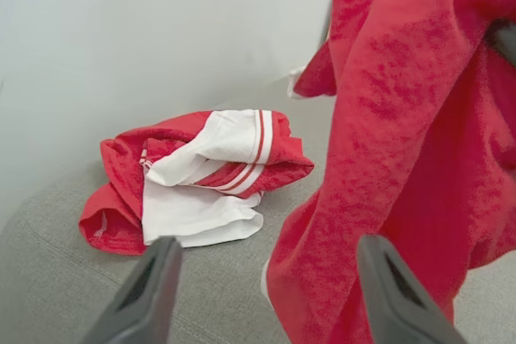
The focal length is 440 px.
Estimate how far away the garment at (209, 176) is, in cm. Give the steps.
Real span ≈ 21.3 cm
Endpoints: (90, 197), (308, 160)
Span in pixels = √((308 - 90)² + (197 - 160)²) = 221 px
Distance = focal length · real span / span in pixels = 440 · 21.3 / 221 = 42.4 cm
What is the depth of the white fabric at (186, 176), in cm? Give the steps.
Real span ≈ 10.8 cm
Endpoints: (145, 175), (256, 179)
Span in pixels = √((256 - 145)² + (179 - 175)²) = 111 px
Distance = focal length · real span / span in pixels = 440 · 10.8 / 111 = 42.8 cm
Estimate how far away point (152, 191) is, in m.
0.443
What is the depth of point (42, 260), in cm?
42.1
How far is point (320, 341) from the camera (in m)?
0.190
